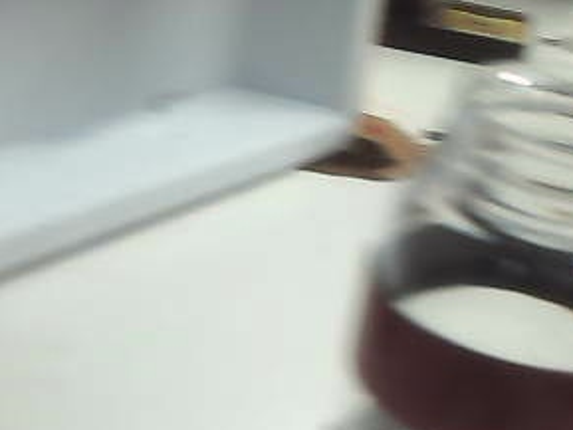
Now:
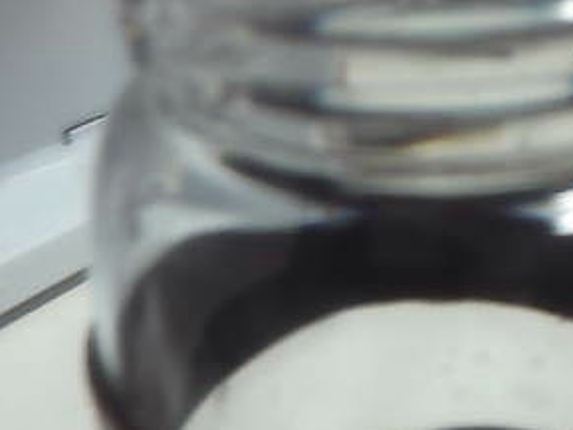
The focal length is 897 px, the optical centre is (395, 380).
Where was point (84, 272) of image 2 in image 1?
[169, 214]
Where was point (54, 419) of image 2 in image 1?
[144, 317]
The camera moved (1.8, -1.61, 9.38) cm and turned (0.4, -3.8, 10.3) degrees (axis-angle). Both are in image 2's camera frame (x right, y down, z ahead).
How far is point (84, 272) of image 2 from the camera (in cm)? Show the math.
Match in image 1: (169, 214)
Lens distortion: small
Corrected for the turn = (169, 214) rotated by (-0.4, 3.8, -10.3) degrees = (206, 260)
Shift in x = 206 - 84 = 122 px
Pixels from centre = 206 - 395 = -189 px
Depth = (focal length · move right - pixels from centre · move ahead) / shift = (897 · 1.8 - (-189) · 9.38) / 122 = (1614.6 - (-1772.82)) / 122 = 3387.42 / 122 = 27.8 cm
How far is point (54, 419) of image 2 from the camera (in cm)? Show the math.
Match in image 1: (144, 317)
Lens distortion: small
Corrected for the turn = (144, 317) rotated by (-0.4, 3.8, -10.3) degrees = (200, 364)
Shift in x = 200 - 54 = 146 px
Pixels from centre = 200 - 395 = -195 px
Depth = (focal length · move right - pixels from centre · move ahead) / shift = (897 · 1.8 - (-195) · 9.38) / 146 = (1614.6 - (-1829.1)) / 146 = 3443.7 / 146 = 23.6 cm
